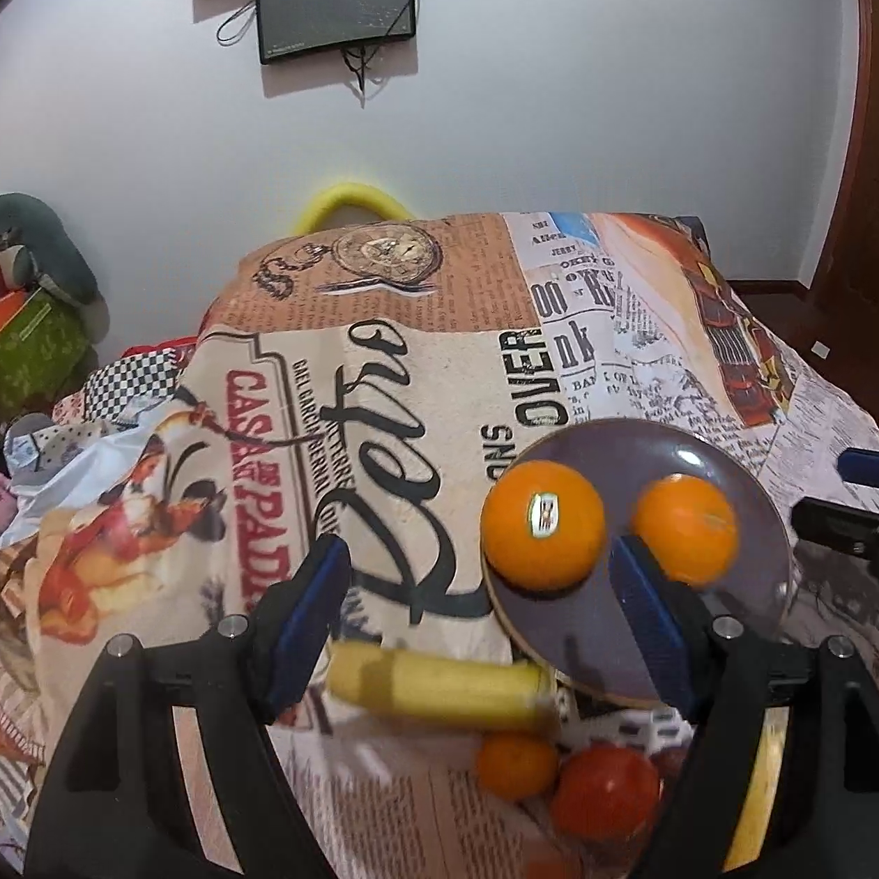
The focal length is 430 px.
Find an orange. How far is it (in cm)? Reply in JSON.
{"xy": [541, 514], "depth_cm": 19.2}
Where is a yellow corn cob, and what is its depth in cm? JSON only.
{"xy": [385, 681], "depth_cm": 16.3}
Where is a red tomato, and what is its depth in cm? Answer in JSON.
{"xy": [618, 778], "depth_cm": 12.2}
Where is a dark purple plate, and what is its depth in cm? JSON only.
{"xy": [579, 634], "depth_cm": 20.3}
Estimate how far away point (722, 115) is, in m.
1.05
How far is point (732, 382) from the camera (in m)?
0.35
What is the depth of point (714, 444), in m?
0.27
